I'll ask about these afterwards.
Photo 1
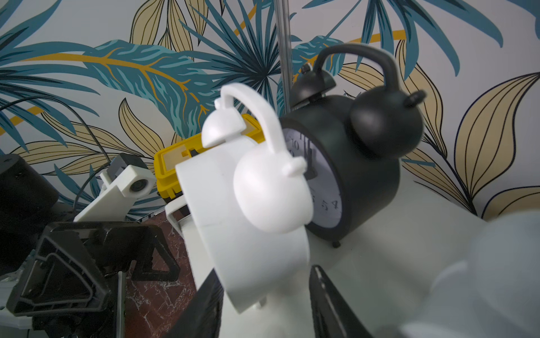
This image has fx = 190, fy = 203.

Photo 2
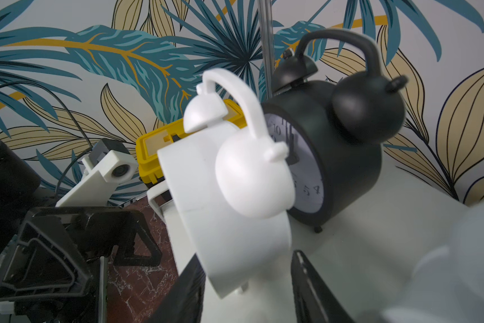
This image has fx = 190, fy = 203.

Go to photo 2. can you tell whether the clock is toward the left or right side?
right
